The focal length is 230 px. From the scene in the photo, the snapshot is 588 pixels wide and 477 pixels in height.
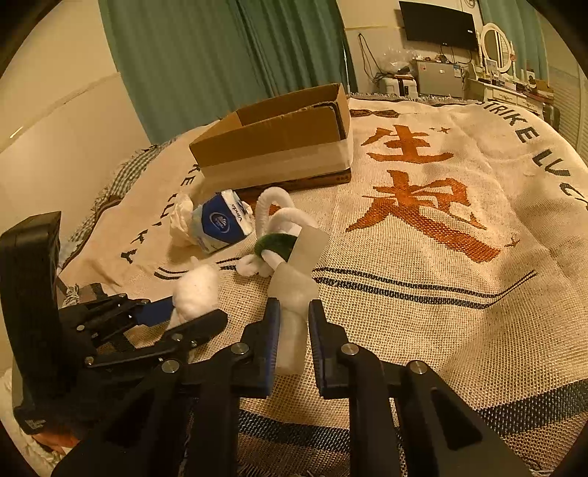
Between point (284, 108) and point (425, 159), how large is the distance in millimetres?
271

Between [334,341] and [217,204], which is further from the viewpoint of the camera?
[217,204]

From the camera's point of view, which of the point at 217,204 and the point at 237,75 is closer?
the point at 217,204

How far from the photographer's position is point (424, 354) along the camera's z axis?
13.1cm

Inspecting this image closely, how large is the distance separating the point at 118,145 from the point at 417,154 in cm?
106.7

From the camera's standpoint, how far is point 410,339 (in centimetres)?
14.0

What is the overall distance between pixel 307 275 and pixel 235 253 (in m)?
0.103

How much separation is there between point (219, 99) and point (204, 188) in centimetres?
139.3

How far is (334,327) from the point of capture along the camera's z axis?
0.095m

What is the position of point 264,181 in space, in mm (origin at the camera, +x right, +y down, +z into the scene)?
(-39, -88, 296)

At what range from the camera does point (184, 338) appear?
0.395ft

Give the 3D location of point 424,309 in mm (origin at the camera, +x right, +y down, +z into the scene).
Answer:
(101, 48, 149)

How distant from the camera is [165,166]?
1.641 ft

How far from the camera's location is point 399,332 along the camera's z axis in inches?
5.64

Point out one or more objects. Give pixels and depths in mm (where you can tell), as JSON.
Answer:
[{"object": "TV", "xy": [440, 23]}, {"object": "pale foam strip", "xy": [294, 290], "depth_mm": 130}, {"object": "cream woven blanket", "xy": [441, 294], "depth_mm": 151}]

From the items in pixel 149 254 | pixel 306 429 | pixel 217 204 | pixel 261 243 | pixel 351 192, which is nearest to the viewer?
pixel 306 429

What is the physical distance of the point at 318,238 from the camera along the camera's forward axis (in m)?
0.139

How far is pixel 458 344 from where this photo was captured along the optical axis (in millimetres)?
126
